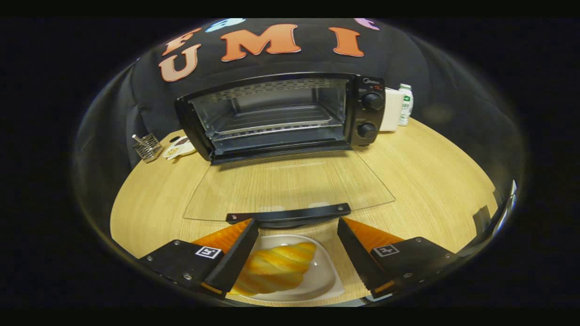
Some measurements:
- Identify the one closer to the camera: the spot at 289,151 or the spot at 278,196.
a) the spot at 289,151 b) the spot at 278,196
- b)
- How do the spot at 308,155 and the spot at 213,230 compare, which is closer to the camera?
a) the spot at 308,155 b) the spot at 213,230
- b)
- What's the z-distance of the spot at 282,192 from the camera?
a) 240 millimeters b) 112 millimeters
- a)
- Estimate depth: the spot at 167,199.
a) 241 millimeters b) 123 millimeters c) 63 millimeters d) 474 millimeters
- a)
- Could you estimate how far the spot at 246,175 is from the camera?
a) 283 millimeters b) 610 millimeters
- a)
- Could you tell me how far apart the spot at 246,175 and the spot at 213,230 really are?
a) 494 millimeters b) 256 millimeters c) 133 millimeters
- c)
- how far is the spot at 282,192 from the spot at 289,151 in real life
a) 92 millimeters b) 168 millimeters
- a)
